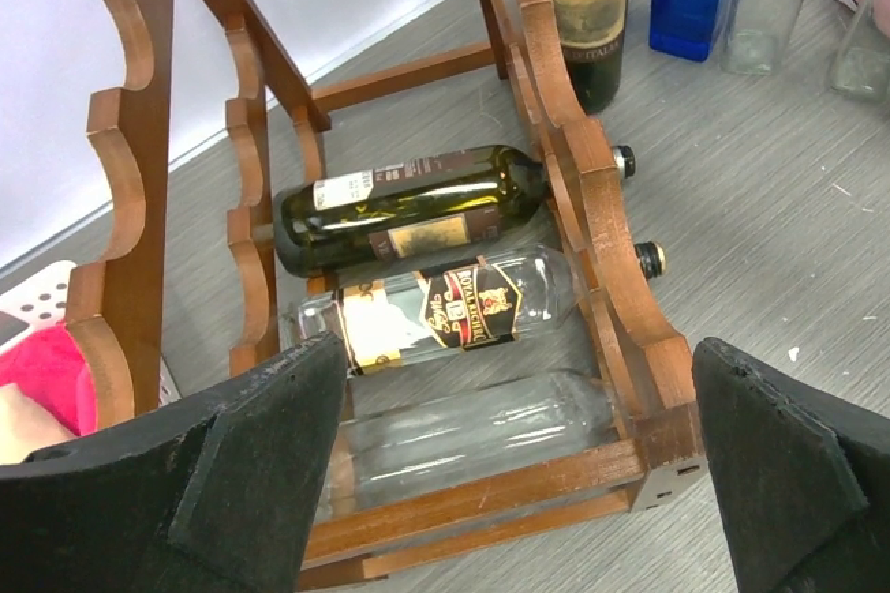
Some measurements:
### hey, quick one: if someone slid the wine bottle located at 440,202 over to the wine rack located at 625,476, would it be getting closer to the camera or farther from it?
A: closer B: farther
A: closer

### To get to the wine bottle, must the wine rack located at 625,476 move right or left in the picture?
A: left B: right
A: left

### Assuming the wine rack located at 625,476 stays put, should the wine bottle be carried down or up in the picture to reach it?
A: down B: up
A: down

